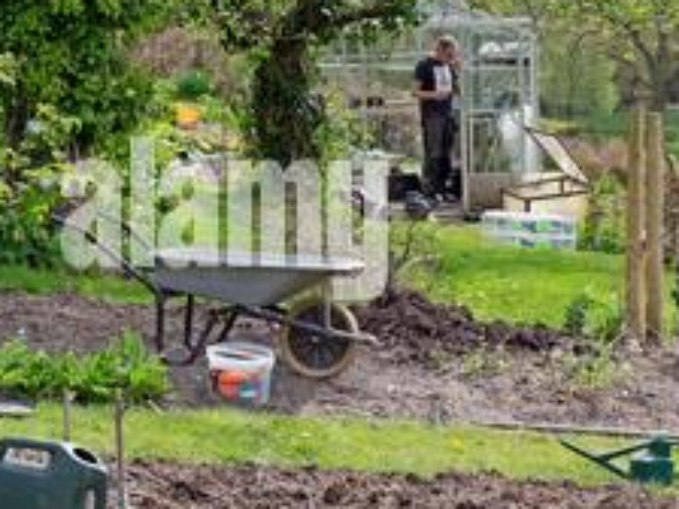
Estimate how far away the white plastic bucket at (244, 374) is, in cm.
821.9
